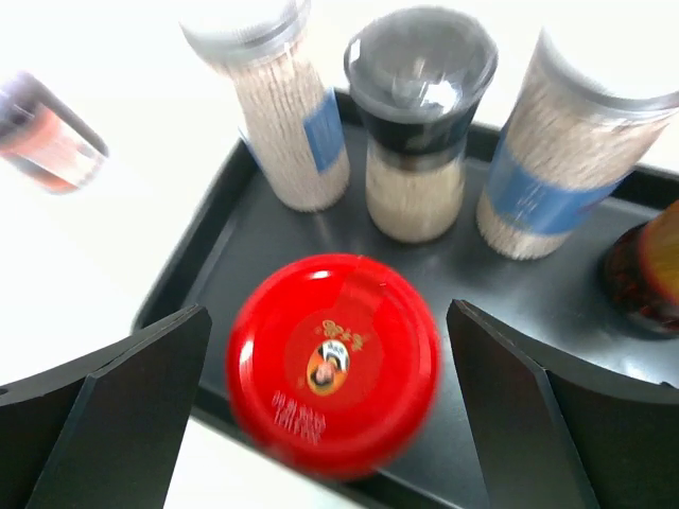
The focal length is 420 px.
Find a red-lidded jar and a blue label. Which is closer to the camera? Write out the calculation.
Red-lidded jar: pixel (333, 354), depth ≈ 12.2 cm
Blue label: pixel (538, 207), depth ≈ 20.0 cm
Compare the depths: 12.2 < 20.0
Closer to the camera: red-lidded jar
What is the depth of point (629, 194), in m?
0.262
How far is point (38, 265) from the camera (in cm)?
30.9
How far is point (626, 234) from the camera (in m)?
0.235
